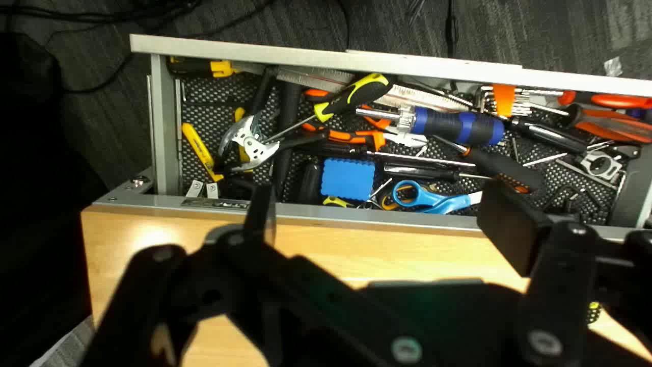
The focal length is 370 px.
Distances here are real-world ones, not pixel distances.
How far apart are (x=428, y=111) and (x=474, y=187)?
135mm

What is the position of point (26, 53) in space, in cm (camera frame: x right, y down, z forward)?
(-90.7, -39.8, 113.4)

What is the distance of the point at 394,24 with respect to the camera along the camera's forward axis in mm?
1215

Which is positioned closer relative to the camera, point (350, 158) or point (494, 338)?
point (494, 338)

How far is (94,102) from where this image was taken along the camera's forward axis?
1.243 meters

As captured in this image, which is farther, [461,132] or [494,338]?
[461,132]

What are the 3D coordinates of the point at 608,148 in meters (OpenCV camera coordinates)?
(0.387, -0.050, 0.513)

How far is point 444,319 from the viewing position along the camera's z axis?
8.1cm

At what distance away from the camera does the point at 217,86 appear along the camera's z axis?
471 millimetres

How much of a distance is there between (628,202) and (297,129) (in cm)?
47.0

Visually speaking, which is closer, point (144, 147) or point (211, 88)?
point (211, 88)

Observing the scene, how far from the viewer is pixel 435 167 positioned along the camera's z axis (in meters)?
0.495

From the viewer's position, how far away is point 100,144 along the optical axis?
127.7cm

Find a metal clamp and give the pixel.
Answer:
[249,145]

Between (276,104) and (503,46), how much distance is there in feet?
3.470

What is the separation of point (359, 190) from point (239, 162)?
15.9cm

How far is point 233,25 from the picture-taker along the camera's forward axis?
1211mm

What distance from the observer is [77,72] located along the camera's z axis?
1.217 metres
